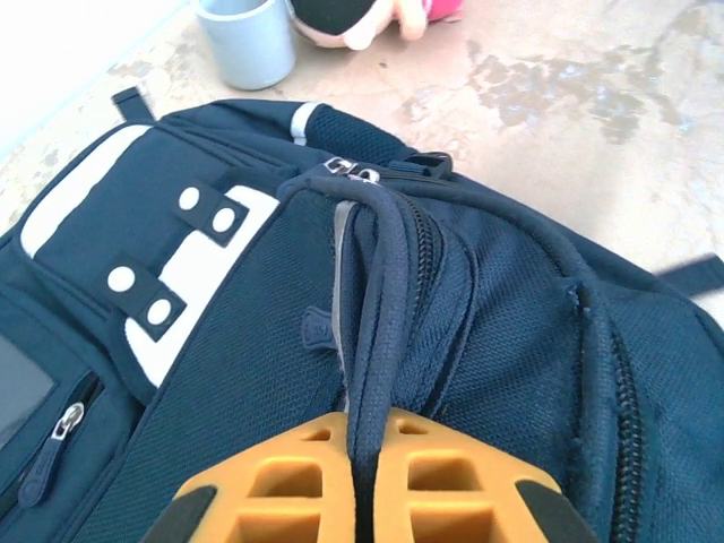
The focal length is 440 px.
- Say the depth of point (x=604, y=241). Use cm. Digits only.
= 31.0
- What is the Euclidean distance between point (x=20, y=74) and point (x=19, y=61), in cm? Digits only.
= 1.1
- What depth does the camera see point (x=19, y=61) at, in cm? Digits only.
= 42.9
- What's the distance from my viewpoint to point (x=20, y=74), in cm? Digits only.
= 43.4
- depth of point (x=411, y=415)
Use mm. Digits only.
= 85
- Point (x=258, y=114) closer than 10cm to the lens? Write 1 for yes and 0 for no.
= 0
